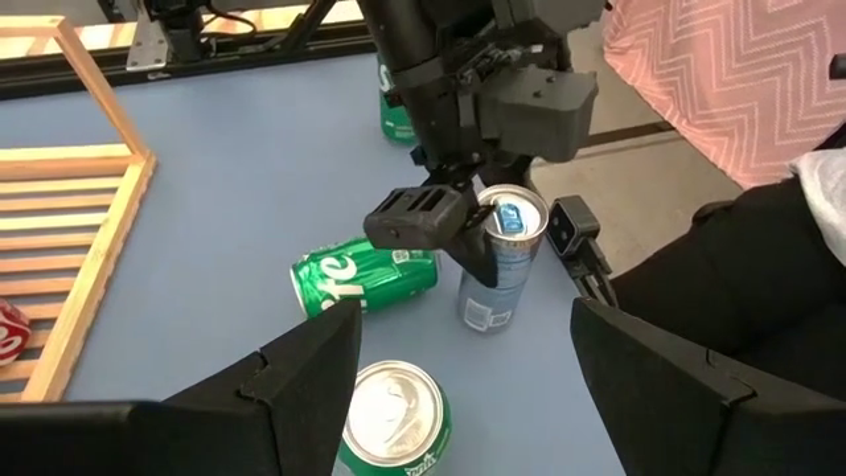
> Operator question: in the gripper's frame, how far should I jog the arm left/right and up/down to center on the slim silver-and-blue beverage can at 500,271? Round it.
right by 4 cm and down by 7 cm
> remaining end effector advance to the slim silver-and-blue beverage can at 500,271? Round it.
approximately 19 cm
